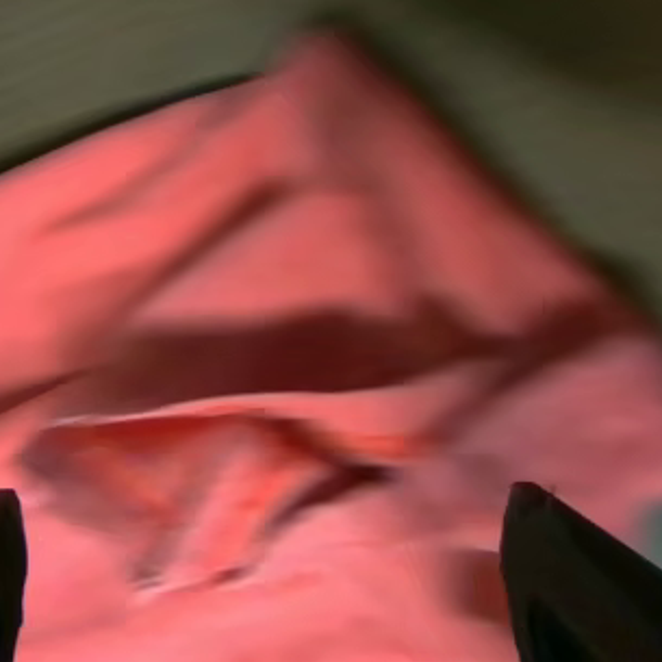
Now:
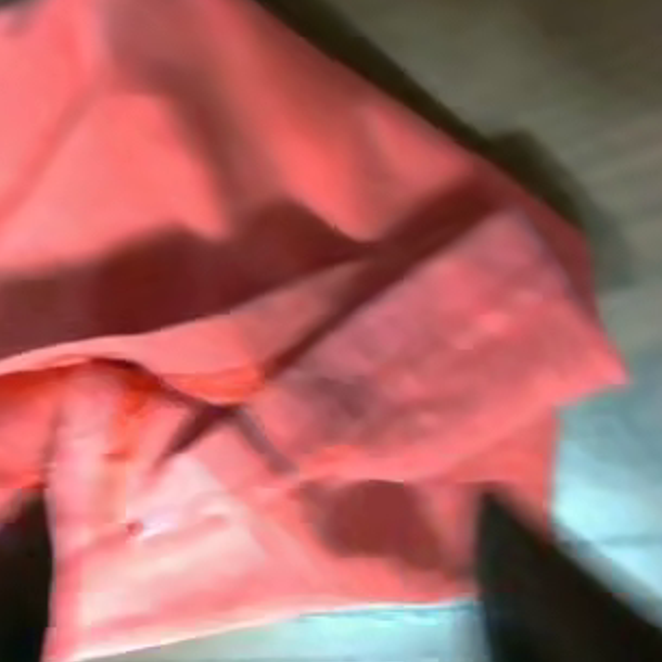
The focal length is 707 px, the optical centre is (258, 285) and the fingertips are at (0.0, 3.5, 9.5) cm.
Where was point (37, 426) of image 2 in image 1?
[183, 468]
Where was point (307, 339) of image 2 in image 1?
[455, 417]
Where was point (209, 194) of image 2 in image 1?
[376, 281]
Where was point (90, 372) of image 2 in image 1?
[245, 423]
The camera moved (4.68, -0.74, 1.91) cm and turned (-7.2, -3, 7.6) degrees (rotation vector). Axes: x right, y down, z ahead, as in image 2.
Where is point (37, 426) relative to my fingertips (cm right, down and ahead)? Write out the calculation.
In image 1: (183, 468)
Lens distortion: small
Without the rotation = (183, 468) rotated by (7.2, 3, -7.6) degrees = (240, 381)
Disparity in x = 240 - 37 = 203 px
Pixels from centre = 240 - 258 = -18 px
Depth = (focal length · move right - pixels from centre · move ahead) / disparity = (707 · 4.68 - (-18) · 1.91) / 203 = (3308.76 - (-34.38)) / 203 = 3343.14 / 203 = 16.5 cm
Right of the camera = (x - centre x) · depth / focal length = (37 - 258) · 16.5 / 707 = -5.2 cm
Down from the camera = (y - centre y) · depth / focal length = (426 - 285) · 16.5 / 707 = 3.3 cm
From the fingertips = (right, down, depth) - fingertips = (-5.2, 3.3, 16.5) - (0.0, 3.5, 9.5) = (-5.2, -0.2, 7.0) cm
Would the fingertips close on that exact spot? no
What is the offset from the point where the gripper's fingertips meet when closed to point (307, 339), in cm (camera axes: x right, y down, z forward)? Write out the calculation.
In image 1: (455, 417)
Lens distortion: small
Without the rotation = (455, 417) rotated by (7.2, 3, -7.6) degrees = (503, 299)
Disparity in x = 503 - 307 = 196 px
Pixels from centre = 503 - 258 = 245 px
Depth = (focal length · move right - pixels from centre · move ahead) / disparity = (707 · 4.68 - 245 · 1.91) / 196 = (3308.76 - 467.95) / 196 = 2840.81 / 196 = 14.5 cm
Right of the camera = (x - centre x) · depth / focal length = (307 - 258) · 14.5 / 707 = 1.0 cm
Down from the camera = (y - centre y) · depth / focal length = (339 - 285) · 14.5 / 707 = 1.1 cm
From the fingertips = (right, down, depth) - fingertips = (1.0, 1.1, 14.5) - (0.0, 3.5, 9.5) = (1.0, -2.4, 5.0) cm
Would the fingertips close on that exact spot? no
